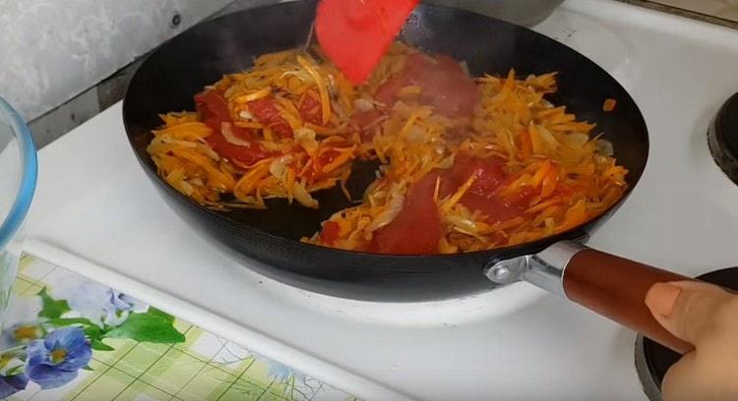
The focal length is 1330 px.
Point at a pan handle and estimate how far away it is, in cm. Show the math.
Pixel: (593, 284)
Edges: (493, 260), (692, 345)
Apparent size = sqrt((692 - 493)^2 + (345 - 260)^2) = 216 px
True size ≈ 10.0 cm
Distance = focal length * true size / apparent size = 1330 * 10.0 / 216 = 61.6 cm
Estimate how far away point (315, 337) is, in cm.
69.1
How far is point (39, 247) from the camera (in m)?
0.722
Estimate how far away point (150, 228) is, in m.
0.759
